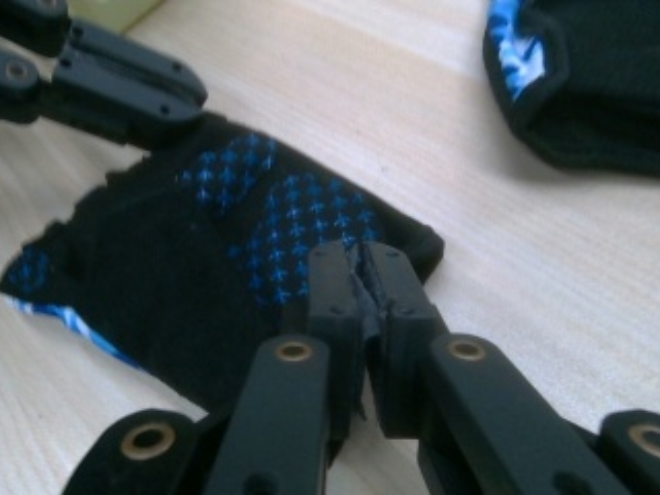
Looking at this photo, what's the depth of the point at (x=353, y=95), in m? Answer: 0.159 m
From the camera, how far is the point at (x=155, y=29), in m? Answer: 0.200 m
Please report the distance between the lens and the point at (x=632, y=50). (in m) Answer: 0.128 m
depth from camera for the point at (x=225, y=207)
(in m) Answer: 0.134 m
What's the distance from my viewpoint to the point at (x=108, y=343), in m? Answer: 0.121 m
